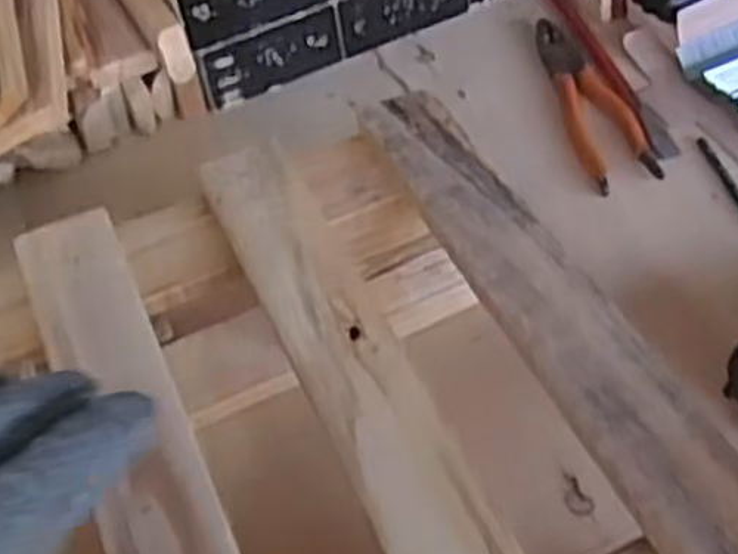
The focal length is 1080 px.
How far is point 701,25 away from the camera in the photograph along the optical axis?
0.801 metres

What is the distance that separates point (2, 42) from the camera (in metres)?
0.753

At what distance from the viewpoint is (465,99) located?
0.833 meters

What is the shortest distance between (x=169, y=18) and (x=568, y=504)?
452 millimetres

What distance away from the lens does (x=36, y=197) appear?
0.825 meters

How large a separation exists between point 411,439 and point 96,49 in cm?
46.2

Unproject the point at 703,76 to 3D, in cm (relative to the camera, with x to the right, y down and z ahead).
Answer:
(24.7, -14.8, 77.5)

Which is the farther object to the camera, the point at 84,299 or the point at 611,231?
the point at 611,231

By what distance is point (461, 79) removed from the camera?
33.38 inches

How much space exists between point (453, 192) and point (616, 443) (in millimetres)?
167

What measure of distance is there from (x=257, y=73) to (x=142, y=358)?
37.3 centimetres

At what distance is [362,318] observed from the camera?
20.80 inches

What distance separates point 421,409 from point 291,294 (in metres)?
0.095

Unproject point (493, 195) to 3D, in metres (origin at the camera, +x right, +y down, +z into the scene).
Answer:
(0.066, -0.043, 0.567)

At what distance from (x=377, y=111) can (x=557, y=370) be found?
205 mm

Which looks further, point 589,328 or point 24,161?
point 24,161

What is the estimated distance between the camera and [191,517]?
1.529ft

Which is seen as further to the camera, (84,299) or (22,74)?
(22,74)

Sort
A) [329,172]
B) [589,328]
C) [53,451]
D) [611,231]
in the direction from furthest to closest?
1. [611,231]
2. [329,172]
3. [589,328]
4. [53,451]

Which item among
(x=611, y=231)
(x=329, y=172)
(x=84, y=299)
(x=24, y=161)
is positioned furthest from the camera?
(x=24, y=161)

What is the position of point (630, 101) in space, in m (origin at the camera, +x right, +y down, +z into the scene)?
(0.196, -0.131, 0.791)

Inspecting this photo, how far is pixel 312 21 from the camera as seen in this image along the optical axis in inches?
33.20

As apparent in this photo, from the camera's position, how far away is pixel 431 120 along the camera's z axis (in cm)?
61.6
